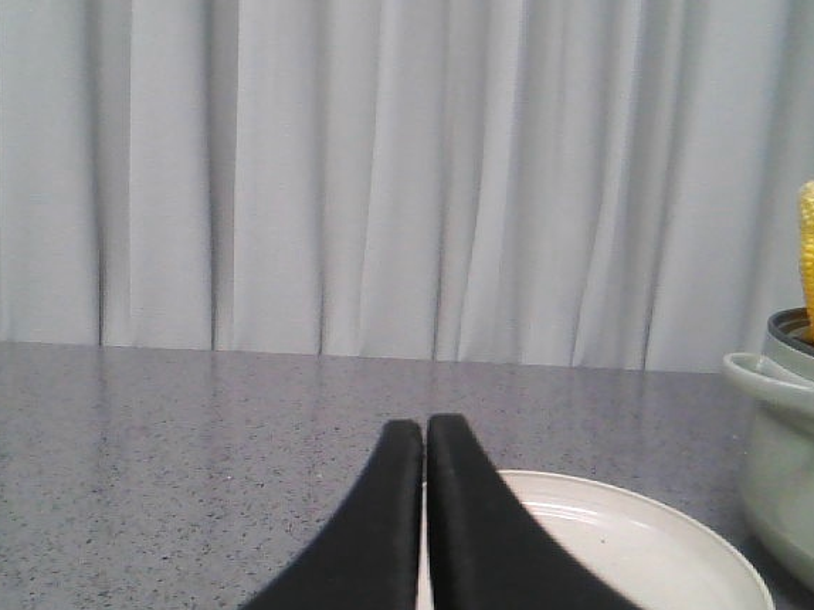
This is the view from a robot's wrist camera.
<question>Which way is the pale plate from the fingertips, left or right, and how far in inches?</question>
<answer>right: 5.2</answer>
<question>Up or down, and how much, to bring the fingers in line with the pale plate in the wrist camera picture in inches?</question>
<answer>down: 8.2</answer>
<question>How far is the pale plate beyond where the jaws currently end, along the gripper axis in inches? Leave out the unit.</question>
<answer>8.0</answer>
